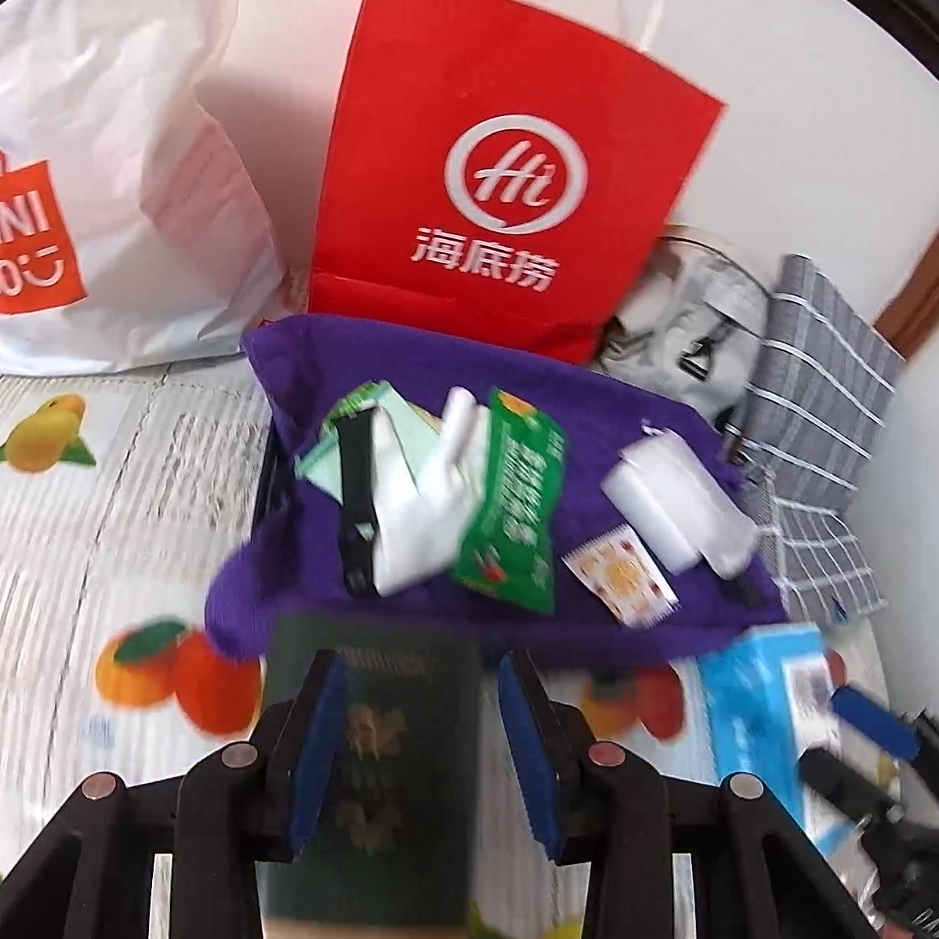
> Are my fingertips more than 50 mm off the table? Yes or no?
Yes.
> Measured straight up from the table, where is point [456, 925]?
Roughly 63 mm.
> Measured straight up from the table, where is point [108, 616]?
Roughly 0 mm.
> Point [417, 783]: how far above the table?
Roughly 63 mm.
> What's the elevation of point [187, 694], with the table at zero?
Roughly 0 mm.
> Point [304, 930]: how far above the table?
Roughly 63 mm.
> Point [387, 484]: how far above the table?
Roughly 41 mm.
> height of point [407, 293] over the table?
Roughly 48 mm.
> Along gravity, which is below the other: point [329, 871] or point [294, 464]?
Point [294, 464].
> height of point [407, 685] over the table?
Roughly 63 mm.
